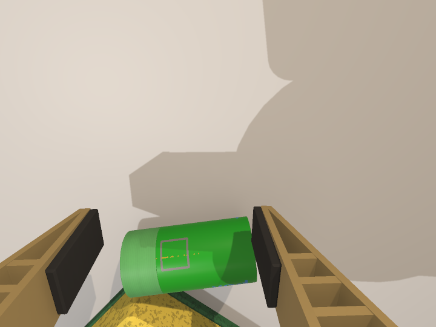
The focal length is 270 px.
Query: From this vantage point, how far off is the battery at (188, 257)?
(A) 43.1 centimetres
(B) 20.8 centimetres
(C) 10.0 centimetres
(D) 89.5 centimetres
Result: C
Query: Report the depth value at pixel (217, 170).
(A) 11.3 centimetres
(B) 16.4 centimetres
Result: A
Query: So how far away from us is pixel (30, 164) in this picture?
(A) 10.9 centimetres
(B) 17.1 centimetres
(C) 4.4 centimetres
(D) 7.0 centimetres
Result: A
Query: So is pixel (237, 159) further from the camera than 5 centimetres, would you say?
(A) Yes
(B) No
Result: A
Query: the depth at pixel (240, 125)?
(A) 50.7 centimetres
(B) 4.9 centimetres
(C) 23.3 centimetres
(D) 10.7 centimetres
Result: D
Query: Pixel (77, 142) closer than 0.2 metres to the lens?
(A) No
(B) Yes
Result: B
